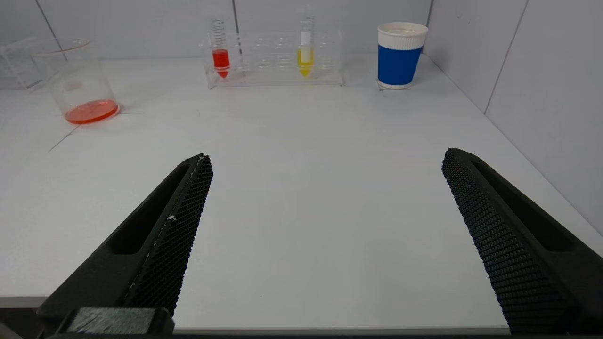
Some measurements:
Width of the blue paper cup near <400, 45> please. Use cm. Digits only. 6.2
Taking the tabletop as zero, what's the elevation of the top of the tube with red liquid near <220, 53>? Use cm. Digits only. 10.7
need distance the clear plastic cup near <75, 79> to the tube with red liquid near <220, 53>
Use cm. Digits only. 21.4
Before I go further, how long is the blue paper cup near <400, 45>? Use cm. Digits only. 10.8
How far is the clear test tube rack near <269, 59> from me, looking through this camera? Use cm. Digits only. 63.0
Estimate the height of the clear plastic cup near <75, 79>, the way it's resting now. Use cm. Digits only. 10.4
